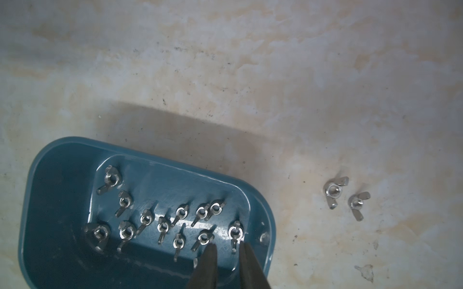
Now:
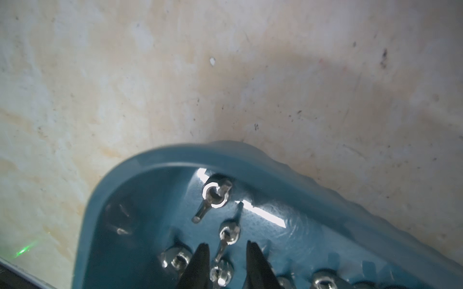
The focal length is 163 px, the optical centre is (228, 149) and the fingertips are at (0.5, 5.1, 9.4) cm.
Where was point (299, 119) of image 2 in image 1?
[142, 131]
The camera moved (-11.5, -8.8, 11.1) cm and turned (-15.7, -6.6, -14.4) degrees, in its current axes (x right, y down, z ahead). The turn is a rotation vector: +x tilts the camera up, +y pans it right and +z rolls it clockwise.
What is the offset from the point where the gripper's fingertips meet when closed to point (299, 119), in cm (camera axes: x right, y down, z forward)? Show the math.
Match in image 1: (142, 131)
Lens distortion: small
Corrected for the turn = (142, 131) rotated by (15.7, 6.6, 14.4) degrees = (171, 66)
Parallax in x = 171 - 299 = -128 px
Pixels from centre = 171 - 228 = -57 px
Depth = (focal length · move right - pixels from centre · move ahead) / parallax = (163 · (-11.5) - (-57) · 11.1) / (-128) = (-1874.5 - (-632.7)) / (-128) = -1241.8 / (-128) = 9.7 cm
Right of the camera = (x - centre x) · depth / focal length = (299 - 228) · 9.7 / 163 = 4.2 cm
Down from the camera = (y - centre y) · depth / focal length = (119 - 149) · 9.7 / 163 = -1.8 cm
From the fingertips = (right, down, depth) - fingertips = (4.2, -1.8, 9.7) - (0.5, 5.1, 9.4) = (3.7, -6.9, 0.3) cm
Between the fingers? no
